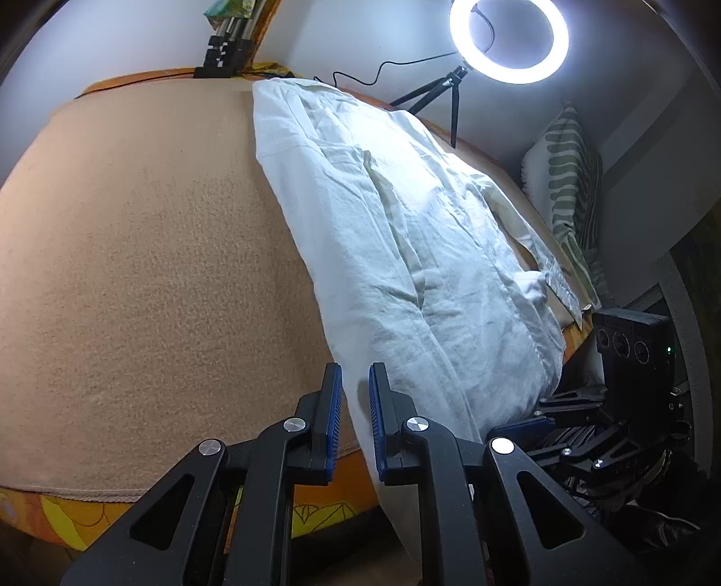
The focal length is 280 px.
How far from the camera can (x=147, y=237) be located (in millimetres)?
145

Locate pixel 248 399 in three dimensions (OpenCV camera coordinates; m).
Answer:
(-0.055, 0.052, 0.130)

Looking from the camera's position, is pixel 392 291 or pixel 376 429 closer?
pixel 376 429

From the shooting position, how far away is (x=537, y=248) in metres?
0.443

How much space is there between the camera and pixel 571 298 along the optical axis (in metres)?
0.433

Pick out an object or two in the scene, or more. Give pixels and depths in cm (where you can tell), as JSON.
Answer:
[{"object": "tan blanket", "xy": [149, 270], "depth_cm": 13.7}, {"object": "lit ring light", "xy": [509, 38]}, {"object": "white long-sleeved shirt", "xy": [405, 252]}, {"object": "striped cushion", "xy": [572, 180], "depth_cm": 64.3}]

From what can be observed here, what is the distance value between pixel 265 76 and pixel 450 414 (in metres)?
0.544

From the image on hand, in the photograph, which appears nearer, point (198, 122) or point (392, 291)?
point (392, 291)

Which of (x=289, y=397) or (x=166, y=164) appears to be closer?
(x=289, y=397)

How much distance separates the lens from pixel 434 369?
16.6 cm

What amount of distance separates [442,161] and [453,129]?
0.215 m

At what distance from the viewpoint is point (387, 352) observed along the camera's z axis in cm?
15.3

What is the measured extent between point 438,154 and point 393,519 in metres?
0.470

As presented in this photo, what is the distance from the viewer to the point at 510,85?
0.509 metres

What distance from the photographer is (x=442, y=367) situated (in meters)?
0.173

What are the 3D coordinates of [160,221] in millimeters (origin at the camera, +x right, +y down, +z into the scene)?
(-137, -55, 155)

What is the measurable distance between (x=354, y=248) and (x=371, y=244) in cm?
1.8

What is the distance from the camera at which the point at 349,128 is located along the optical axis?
1.074 feet
